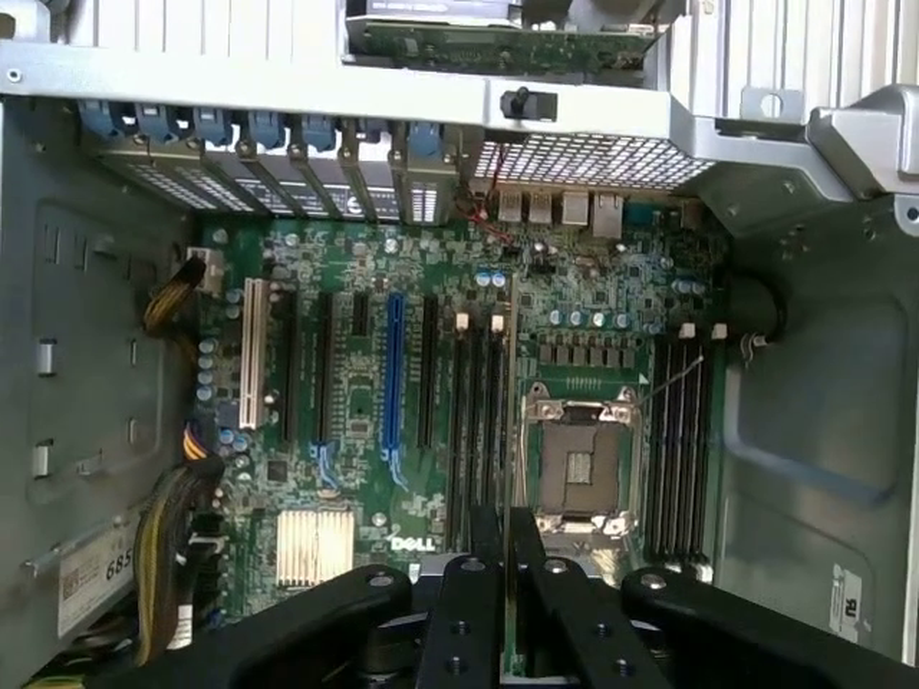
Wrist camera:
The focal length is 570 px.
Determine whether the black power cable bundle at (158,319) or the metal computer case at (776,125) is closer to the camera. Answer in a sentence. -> It looks like the metal computer case is nearer.
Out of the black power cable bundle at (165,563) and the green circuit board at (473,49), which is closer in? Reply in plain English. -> The black power cable bundle, by the look of it.
